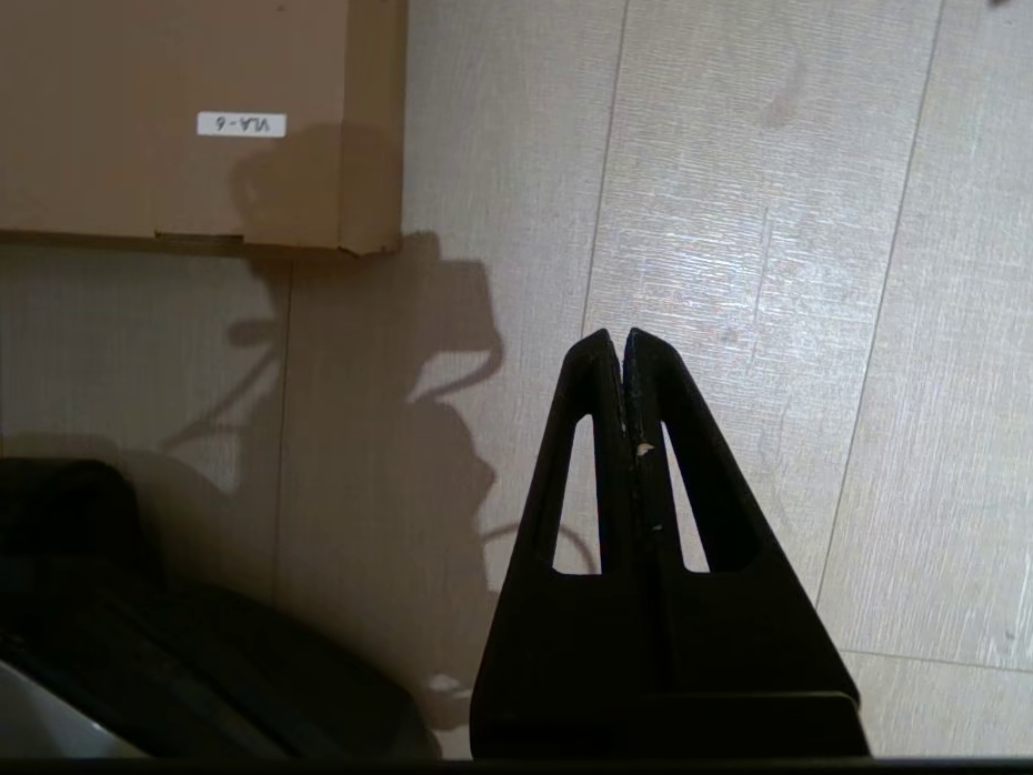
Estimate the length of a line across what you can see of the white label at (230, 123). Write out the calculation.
Real span ≈ 4.1 cm
Opposite edges: (196, 122), (285, 126)
Span in pixels = sqrt((285 - 196)^2 + (126 - 122)^2) = 89 px
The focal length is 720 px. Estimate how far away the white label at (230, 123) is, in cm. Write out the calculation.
Distance from the camera = focal length * real span / span in pixels = 720 * 4.1 / 89 = 33.2 cm
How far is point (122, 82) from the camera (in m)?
0.32
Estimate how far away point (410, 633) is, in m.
0.54
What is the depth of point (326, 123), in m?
0.32
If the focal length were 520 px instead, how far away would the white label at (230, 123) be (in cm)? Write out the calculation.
Distance from the camera = focal length * real span / span in pixels = 520 * 4.1 / 89 = 24.0 cm
